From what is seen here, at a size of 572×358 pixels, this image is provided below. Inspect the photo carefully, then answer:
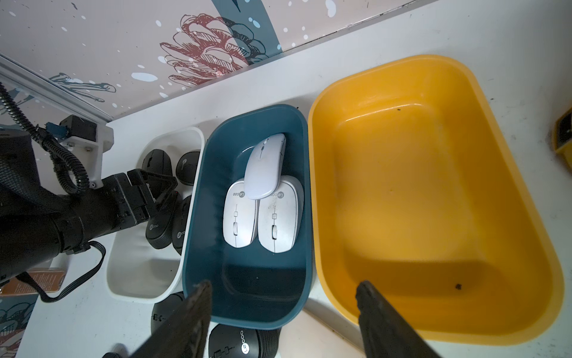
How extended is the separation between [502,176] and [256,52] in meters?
0.46

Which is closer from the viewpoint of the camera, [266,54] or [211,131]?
[211,131]

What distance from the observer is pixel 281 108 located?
274mm

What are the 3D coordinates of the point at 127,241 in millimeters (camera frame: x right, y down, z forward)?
(-264, 102, 336)

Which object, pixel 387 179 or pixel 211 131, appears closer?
pixel 387 179

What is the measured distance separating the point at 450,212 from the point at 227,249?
28.5 cm

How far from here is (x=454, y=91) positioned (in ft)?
0.69

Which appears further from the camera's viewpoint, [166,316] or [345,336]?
[166,316]

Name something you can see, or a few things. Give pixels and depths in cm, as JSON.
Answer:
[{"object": "blue box", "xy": [209, 198], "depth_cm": 29.9}, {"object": "loose black mouse", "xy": [244, 342], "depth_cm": 22.6}]

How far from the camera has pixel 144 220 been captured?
0.26 metres

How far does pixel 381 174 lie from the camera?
0.26m

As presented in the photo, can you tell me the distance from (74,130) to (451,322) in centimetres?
42.6

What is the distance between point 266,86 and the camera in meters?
0.40

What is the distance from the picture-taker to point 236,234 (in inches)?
11.24

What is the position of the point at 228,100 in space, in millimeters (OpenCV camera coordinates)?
(-121, -153, 431)

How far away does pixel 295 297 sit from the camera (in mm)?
241

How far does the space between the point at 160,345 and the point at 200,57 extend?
53.6 cm

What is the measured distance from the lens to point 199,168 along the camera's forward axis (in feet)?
0.98
